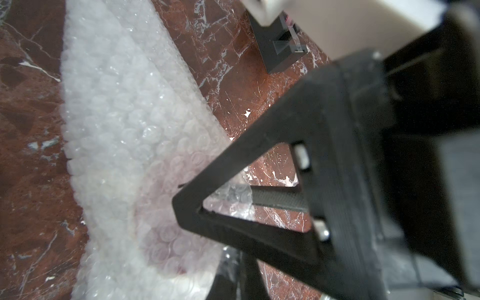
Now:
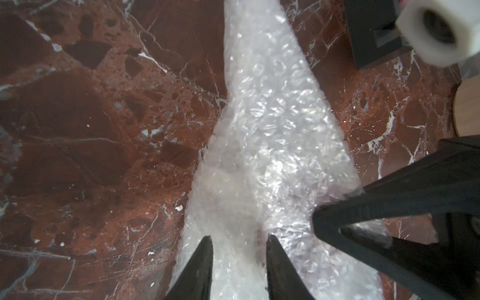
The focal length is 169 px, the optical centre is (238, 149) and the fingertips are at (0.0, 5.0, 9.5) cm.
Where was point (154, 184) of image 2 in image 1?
[50, 200]
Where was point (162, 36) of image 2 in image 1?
[51, 45]
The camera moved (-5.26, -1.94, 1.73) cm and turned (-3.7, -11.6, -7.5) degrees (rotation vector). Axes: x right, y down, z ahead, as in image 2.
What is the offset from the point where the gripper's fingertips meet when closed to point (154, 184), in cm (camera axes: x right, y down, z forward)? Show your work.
Same point in image 1: (50, 200)
Lens distortion: small
With the camera's turn undone = (50, 200) rotated by (3.7, 11.6, 7.5) degrees = (111, 162)
Parallax in x = 111 - 154 = -43 px
Pixels from centre = 111 - 238 = -127 px
Depth = (focal length * move right - pixels from centre * move ahead) / parallax = (169 * (-5.26) - (-127) * 1.73) / (-43) = (-888.94 - (-219.71)) / (-43) = -669.23 / (-43) = 15.6 cm
Right of the camera ≈ -7.8 cm
Down from the camera ≈ 3.0 cm
Offset = (right, down, depth) - fingertips = (-7.8, 3.0, 15.6) - (0.0, 5.0, 9.5) = (-7.8, -2.0, 6.1) cm
Would the fingertips close on that exact spot? no
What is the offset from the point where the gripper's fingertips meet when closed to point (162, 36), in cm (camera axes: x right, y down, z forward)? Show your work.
Same point in image 1: (51, 45)
Lens distortion: small
With the camera's turn undone = (51, 45) rotated by (3.7, 11.6, 7.5) degrees = (121, 30)
Parallax in x = 121 - 162 = -41 px
Pixels from centre = 121 - 238 = -117 px
Depth = (focal length * move right - pixels from centre * move ahead) / parallax = (169 * (-5.26) - (-117) * 1.73) / (-41) = (-888.94 - (-202.41)) / (-41) = -686.53 / (-41) = 16.7 cm
Right of the camera ≈ -7.6 cm
Down from the camera ≈ -10.5 cm
Offset = (right, down, depth) - fingertips = (-7.6, -10.5, 16.7) - (0.0, 5.0, 9.5) = (-7.6, -15.5, 7.2) cm
Would the fingertips close on that exact spot? no
